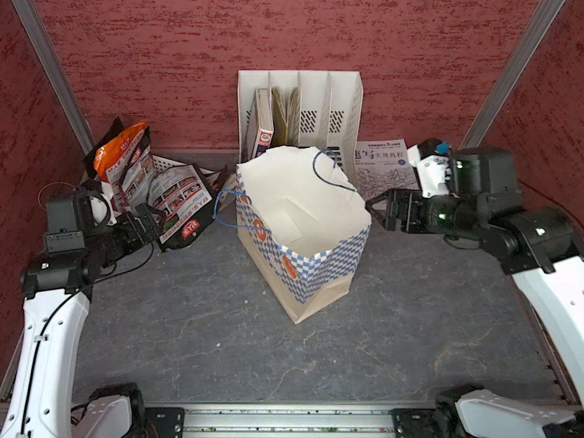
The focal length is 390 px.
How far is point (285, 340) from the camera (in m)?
0.867
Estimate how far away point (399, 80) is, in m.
1.075
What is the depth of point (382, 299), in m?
0.933
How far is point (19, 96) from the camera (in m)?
0.902
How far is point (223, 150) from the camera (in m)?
1.265
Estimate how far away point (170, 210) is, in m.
0.947
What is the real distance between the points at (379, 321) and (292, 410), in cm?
27.6
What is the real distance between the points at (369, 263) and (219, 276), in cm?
38.0
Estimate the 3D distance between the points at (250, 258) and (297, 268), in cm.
28.5
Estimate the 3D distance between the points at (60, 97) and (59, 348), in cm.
83.1
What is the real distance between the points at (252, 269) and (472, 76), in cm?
78.8
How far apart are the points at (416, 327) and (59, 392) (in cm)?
74.5
